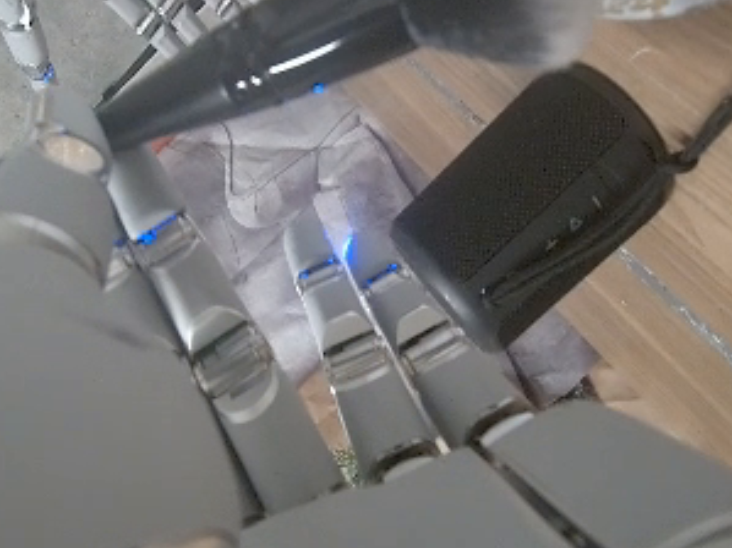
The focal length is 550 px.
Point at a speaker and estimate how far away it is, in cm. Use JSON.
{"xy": [554, 184], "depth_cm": 22.2}
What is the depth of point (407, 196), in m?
0.680
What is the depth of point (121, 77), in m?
0.940
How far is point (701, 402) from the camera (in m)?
0.398
